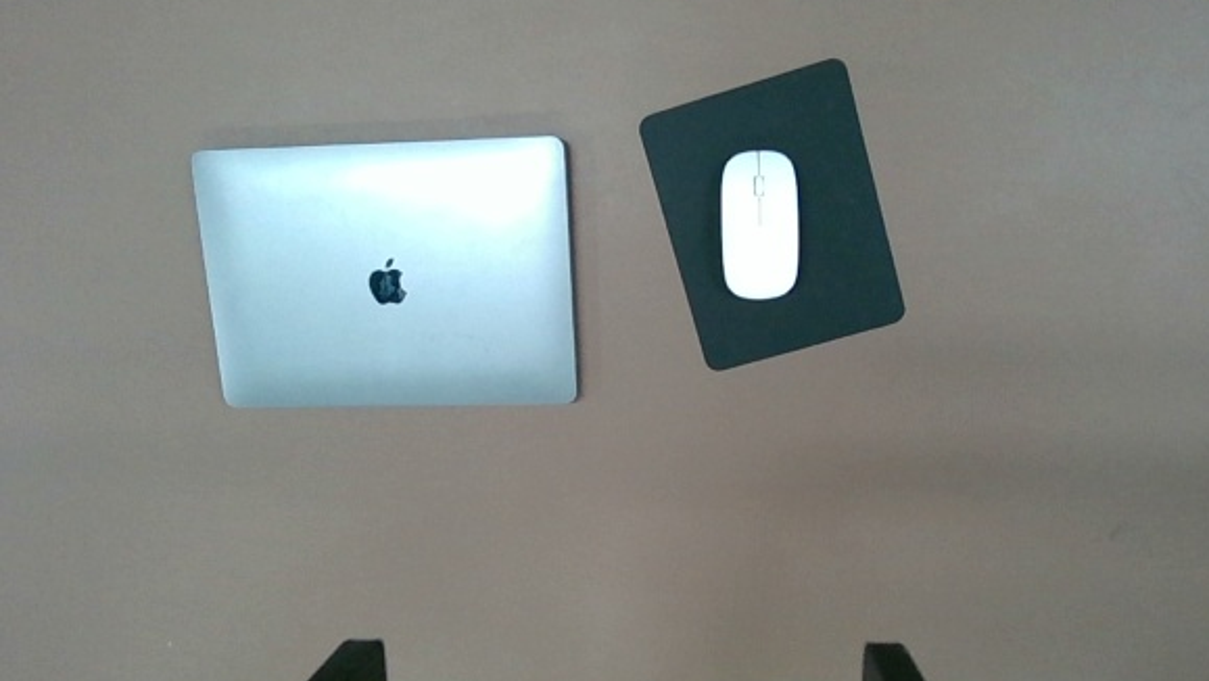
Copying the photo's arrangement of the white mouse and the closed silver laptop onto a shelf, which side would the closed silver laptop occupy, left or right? left
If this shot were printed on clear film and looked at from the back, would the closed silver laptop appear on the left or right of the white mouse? right
